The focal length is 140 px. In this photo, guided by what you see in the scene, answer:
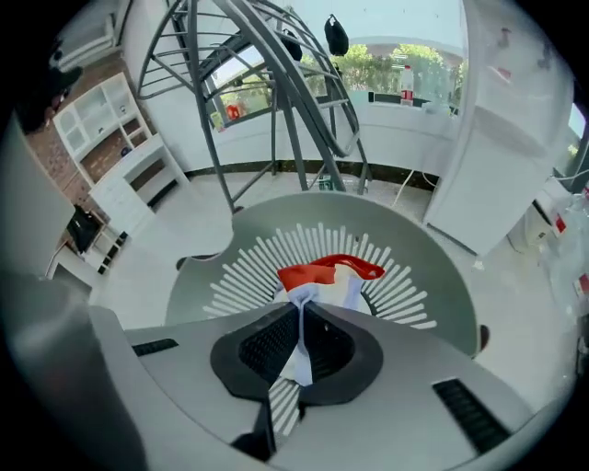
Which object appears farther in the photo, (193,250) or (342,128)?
(193,250)

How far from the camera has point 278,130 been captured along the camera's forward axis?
28.10 inches

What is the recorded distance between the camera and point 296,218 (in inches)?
9.35

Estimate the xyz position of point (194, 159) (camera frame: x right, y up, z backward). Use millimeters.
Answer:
(-1302, 922, -1311)

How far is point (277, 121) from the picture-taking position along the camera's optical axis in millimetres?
671

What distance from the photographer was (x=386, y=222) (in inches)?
6.64

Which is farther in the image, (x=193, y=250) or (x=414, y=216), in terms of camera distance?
(x=193, y=250)

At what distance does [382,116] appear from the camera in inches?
17.52

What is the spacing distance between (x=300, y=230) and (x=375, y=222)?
0.128 meters

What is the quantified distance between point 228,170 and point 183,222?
0.658 m

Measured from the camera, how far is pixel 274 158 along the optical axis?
0.840 m

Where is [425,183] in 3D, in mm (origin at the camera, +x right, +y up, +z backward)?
(638, 272, -557)

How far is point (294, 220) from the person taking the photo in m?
0.240

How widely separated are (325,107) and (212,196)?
1.017 meters

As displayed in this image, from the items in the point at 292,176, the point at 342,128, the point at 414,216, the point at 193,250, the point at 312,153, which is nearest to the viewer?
the point at 414,216

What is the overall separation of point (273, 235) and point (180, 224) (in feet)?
3.492

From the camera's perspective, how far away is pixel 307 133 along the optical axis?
0.674 meters
